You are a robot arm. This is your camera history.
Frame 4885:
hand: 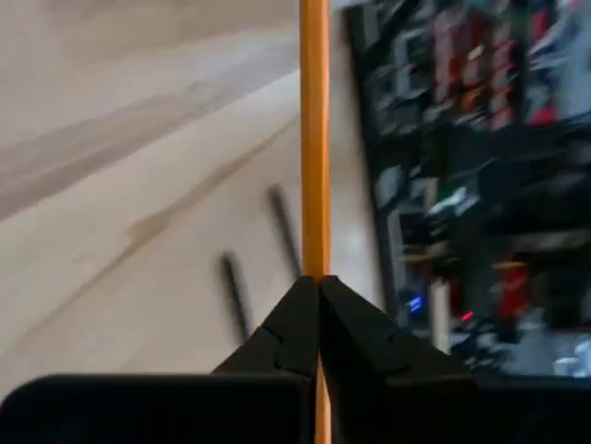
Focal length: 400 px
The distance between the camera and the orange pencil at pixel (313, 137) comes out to 10.2 centimetres.
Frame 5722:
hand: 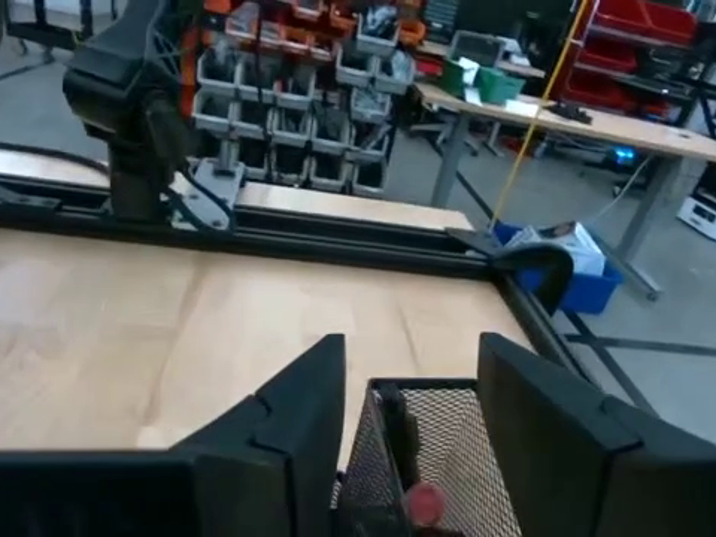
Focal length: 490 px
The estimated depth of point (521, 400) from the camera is 8.1 centimetres.
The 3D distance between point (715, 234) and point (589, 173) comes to 114.3 centimetres.
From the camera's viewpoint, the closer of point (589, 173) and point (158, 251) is point (158, 251).
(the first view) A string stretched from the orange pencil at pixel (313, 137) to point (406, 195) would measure 58.1 centimetres.
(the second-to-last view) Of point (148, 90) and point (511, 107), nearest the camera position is point (148, 90).
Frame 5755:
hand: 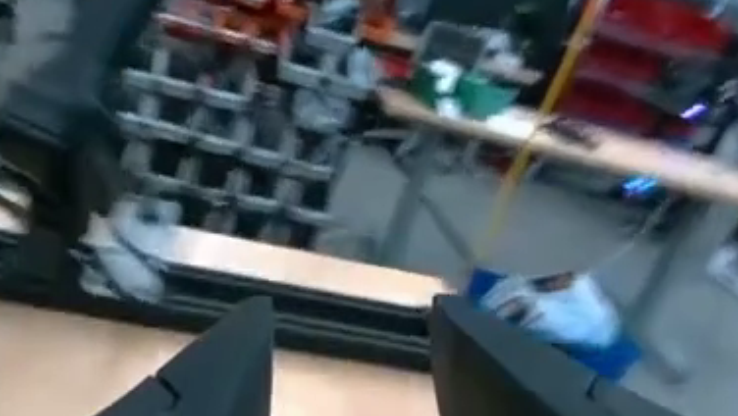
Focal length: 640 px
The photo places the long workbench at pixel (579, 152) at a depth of 225.3 centimetres.
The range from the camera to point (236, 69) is 201.6 centimetres.
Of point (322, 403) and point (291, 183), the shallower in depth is point (322, 403).
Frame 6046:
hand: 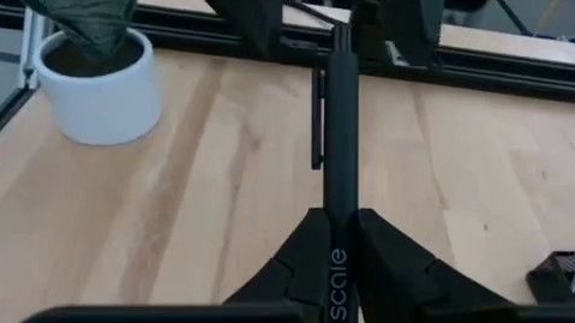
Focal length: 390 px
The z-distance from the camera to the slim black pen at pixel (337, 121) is 10.7 centimetres.
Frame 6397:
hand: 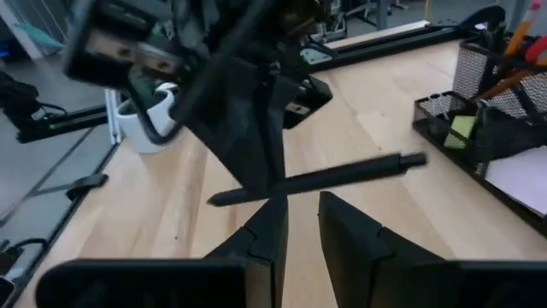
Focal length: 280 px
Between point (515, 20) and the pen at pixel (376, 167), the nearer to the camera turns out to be the pen at pixel (376, 167).
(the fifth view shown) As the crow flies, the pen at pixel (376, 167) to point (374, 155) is 24.1 centimetres.
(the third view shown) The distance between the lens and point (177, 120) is 199.4 centimetres.
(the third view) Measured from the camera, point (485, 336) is 8.9 centimetres away.
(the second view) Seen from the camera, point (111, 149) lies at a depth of 41.8 centimetres.
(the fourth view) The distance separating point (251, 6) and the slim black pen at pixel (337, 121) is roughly 4.6 centimetres.
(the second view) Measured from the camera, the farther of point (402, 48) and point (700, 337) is point (700, 337).
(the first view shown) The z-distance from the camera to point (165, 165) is 23.3 centimetres.
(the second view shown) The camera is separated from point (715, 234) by 339.5 centimetres.
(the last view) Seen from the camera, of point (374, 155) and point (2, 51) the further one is point (2, 51).
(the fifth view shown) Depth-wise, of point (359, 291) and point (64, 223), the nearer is point (359, 291).
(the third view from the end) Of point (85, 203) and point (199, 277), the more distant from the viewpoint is point (199, 277).
